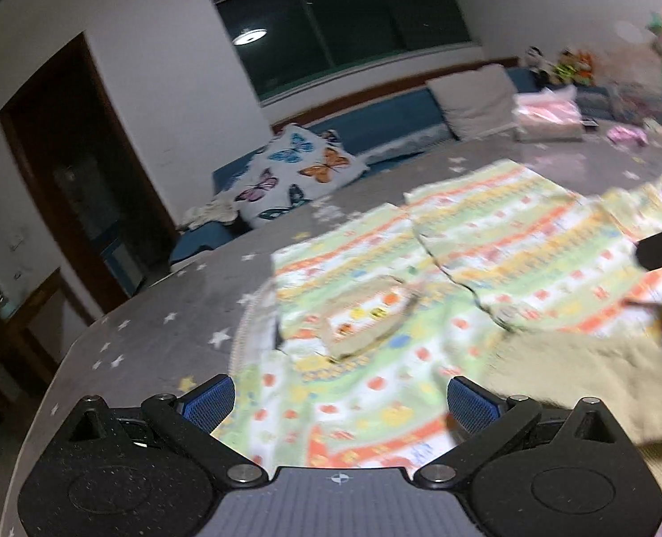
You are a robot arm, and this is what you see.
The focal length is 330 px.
How much distance separates the camera from pixel (169, 308)? Roughly is fine.
0.4 meters.
Need depth of the striped garment at (375, 386) from the camera. Roughly is fine.
0.2 meters.
What's the z-distance of the grey star-print desk at (170, 323) from the camera? Roughly is fine.
0.4 meters.
From the camera's point of view, is pixel (291, 175) or pixel (454, 69) farther away?
Pixel (454, 69).
between pixel (427, 342) and pixel (182, 44) which is further from camera
Pixel (182, 44).
